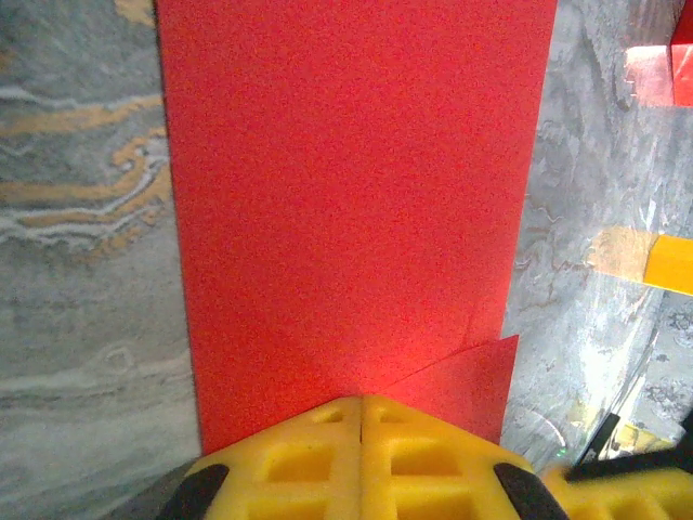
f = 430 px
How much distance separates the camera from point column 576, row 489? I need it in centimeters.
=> 10.0cm.
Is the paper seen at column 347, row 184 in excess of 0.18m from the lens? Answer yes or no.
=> No.
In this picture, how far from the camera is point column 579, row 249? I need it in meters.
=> 0.191m.
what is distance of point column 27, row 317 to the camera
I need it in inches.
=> 1.8in.
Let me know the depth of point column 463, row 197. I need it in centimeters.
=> 10.4cm.
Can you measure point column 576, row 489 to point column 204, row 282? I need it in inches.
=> 3.9in.
